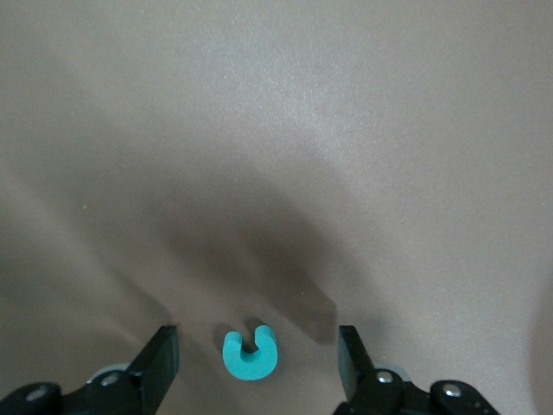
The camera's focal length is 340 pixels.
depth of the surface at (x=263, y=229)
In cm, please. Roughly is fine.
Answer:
Roughly 15 cm from the viewpoint.
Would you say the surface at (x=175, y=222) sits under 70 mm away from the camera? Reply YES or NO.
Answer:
NO
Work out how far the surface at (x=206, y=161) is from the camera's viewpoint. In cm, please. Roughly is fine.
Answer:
It's roughly 14 cm from the lens.
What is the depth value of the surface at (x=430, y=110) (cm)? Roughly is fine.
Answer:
14 cm, roughly.
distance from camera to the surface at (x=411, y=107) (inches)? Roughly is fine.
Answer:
The camera is 6 in from the surface at (x=411, y=107).
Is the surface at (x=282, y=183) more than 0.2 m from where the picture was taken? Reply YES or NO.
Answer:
NO
